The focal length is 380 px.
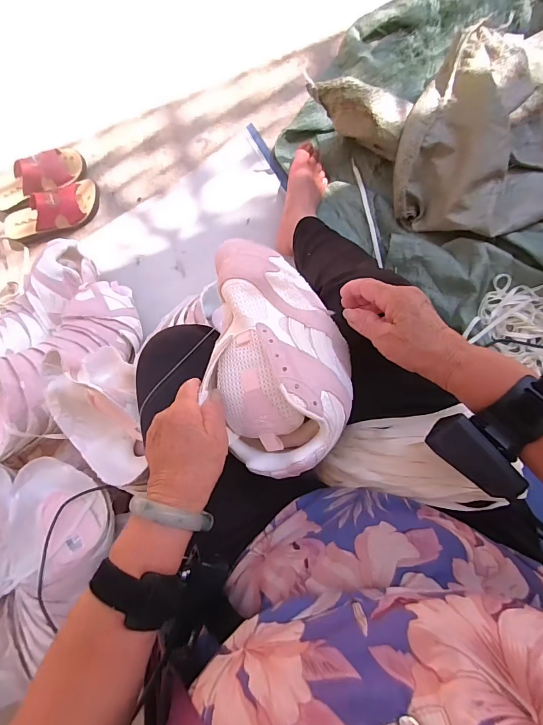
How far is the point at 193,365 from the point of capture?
41.8cm

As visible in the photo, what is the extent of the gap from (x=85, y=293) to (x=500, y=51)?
0.794 metres

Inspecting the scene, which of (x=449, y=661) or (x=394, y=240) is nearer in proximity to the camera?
(x=449, y=661)

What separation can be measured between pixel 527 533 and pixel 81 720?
15.75 inches

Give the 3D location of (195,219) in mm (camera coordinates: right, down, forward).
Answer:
(-163, -305, 811)

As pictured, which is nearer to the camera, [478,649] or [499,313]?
[478,649]

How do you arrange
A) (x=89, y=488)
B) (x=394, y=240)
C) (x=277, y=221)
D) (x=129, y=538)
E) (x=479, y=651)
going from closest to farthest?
(x=479, y=651) < (x=129, y=538) < (x=89, y=488) < (x=394, y=240) < (x=277, y=221)

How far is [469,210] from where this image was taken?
0.637m

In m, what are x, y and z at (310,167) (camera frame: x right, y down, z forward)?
(0.076, -0.374, 0.731)

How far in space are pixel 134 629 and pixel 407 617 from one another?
17.9 centimetres

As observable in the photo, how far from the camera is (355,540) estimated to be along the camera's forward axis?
309mm

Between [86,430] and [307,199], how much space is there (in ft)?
1.814

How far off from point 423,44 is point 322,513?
87.4 centimetres

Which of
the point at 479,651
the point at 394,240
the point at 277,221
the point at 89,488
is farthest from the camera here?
the point at 277,221

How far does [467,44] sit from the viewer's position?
23.27 inches

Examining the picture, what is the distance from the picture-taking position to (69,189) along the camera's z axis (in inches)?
32.42

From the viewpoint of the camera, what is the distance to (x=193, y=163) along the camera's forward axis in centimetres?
82.1

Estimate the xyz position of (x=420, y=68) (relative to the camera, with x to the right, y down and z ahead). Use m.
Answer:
(0.296, -0.582, 0.756)

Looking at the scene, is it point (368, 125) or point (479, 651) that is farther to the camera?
point (368, 125)

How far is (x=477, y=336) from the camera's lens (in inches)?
27.10

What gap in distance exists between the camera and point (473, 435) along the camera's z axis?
28.5 cm

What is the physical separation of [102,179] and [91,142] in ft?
0.309

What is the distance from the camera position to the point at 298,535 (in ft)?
1.146
